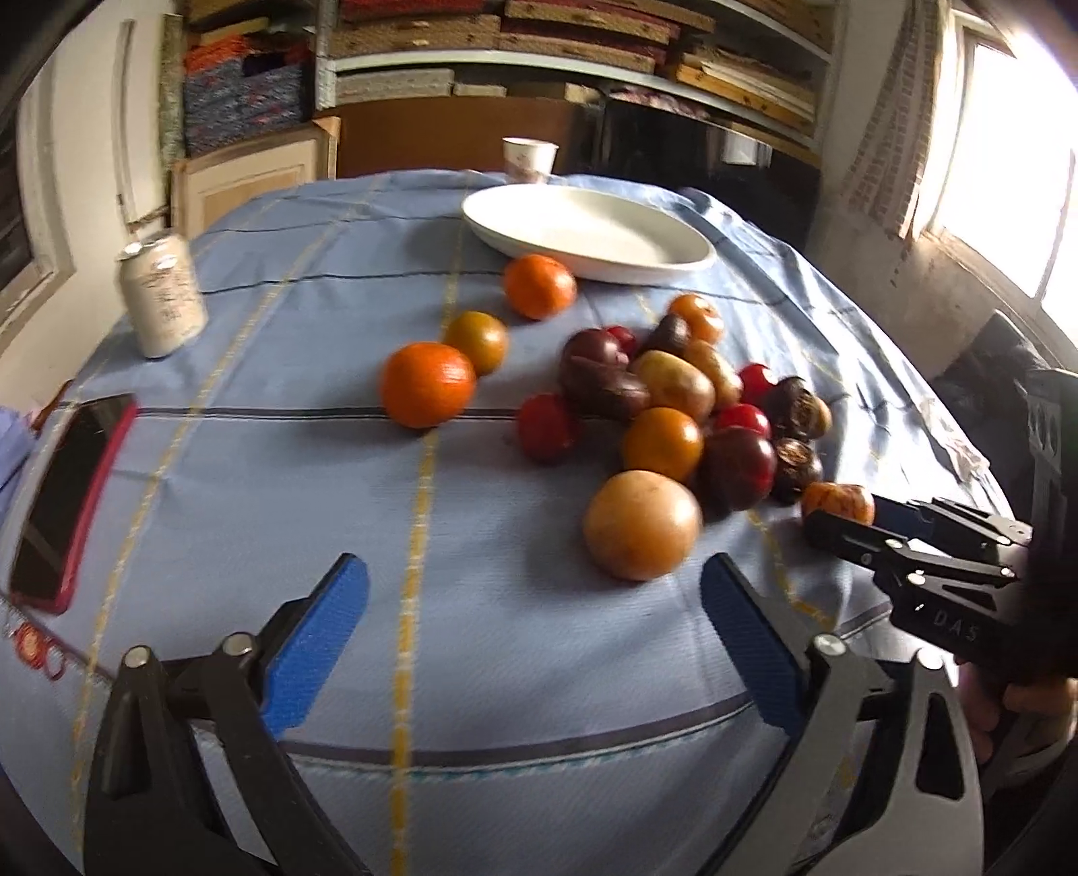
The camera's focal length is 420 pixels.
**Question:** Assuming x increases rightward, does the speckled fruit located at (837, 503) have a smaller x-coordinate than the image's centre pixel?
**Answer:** No

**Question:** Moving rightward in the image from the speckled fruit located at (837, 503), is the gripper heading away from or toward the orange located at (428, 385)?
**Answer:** Away from

